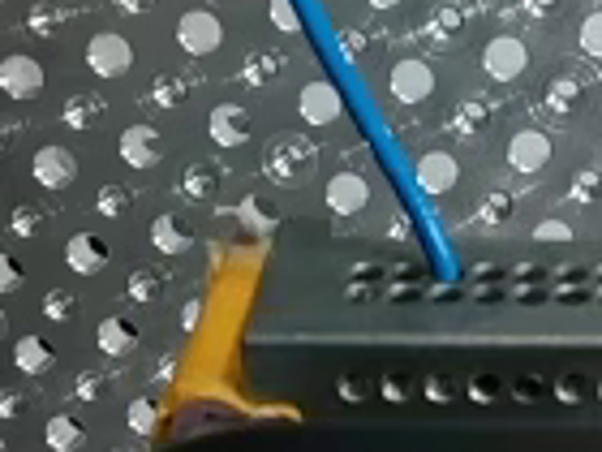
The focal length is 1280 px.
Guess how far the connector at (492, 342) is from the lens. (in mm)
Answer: Approximately 114 mm
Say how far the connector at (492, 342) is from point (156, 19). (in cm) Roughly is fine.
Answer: Approximately 17 cm
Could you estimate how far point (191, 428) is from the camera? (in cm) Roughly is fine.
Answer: Approximately 12 cm
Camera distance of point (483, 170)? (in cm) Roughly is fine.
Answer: Approximately 27 cm
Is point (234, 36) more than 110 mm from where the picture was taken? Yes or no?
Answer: Yes
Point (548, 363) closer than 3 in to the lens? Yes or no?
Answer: No
